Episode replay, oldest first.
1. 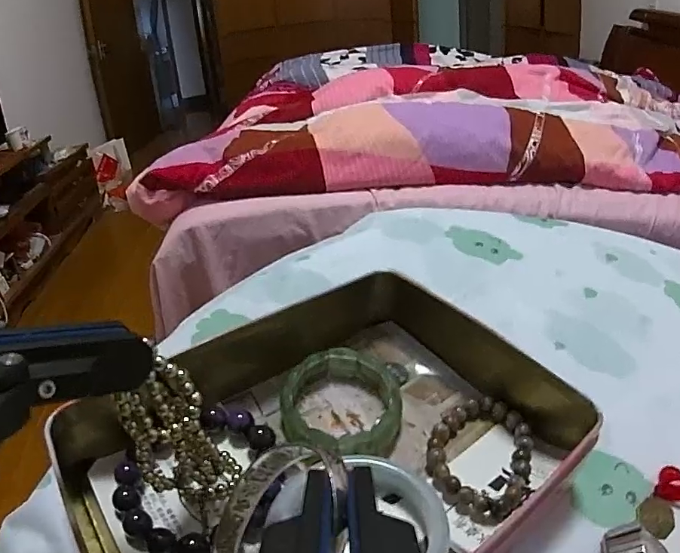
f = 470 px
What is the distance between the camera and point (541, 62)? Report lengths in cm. 192.9 centimetres
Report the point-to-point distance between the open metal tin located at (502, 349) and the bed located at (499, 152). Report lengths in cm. 76.4 centimetres
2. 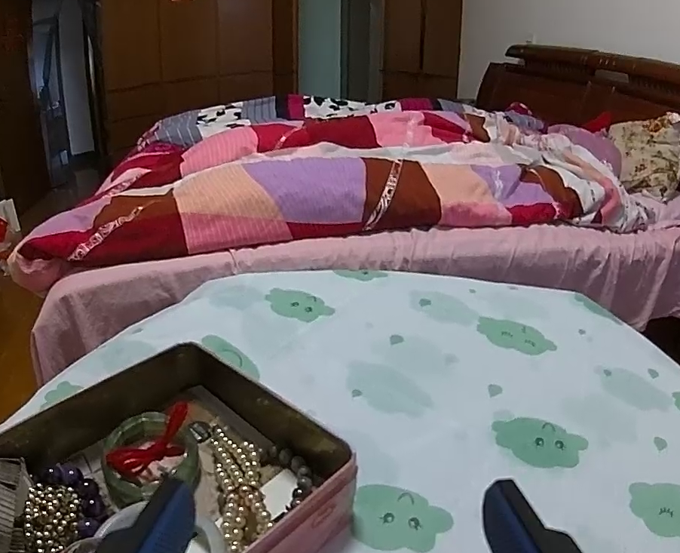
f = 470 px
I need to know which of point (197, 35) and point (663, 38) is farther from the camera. Point (197, 35)
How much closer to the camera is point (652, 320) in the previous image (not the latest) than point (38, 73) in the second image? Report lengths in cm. 305.7 centimetres
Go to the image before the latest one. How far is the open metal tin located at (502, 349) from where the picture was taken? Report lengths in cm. 20.9 centimetres
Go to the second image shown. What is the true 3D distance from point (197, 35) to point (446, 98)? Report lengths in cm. 192.2 centimetres
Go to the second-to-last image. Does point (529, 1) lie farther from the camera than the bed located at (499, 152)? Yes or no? Yes
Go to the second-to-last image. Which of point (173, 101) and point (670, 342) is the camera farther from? Point (173, 101)
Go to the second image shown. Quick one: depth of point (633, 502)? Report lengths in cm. 21.6 centimetres
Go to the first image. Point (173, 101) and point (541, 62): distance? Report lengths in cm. 346.0 centimetres
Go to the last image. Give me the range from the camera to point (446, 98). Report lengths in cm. 345.8 centimetres
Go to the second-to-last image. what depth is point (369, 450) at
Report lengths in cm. 19.7 centimetres
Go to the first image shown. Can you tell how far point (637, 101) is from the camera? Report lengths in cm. 127.5 centimetres
